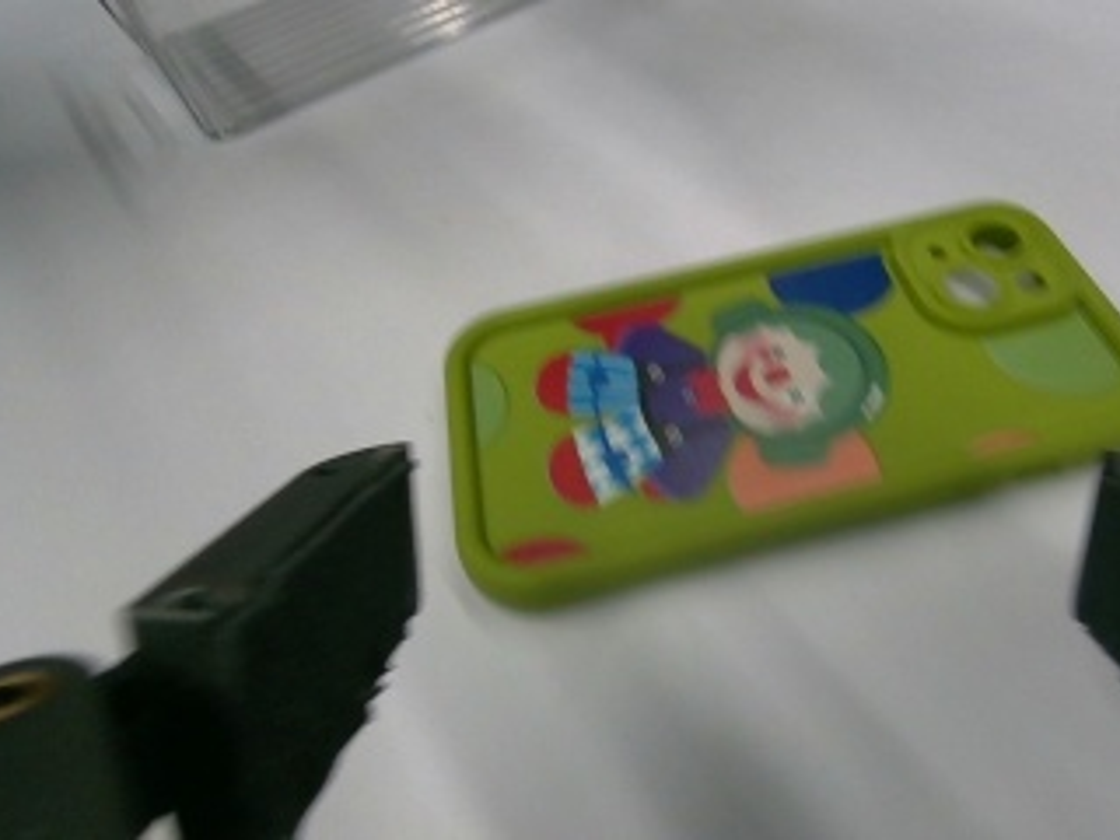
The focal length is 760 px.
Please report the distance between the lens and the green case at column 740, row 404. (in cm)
Somewhere near 16.5cm.
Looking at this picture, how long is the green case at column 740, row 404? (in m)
It's 0.149m long.
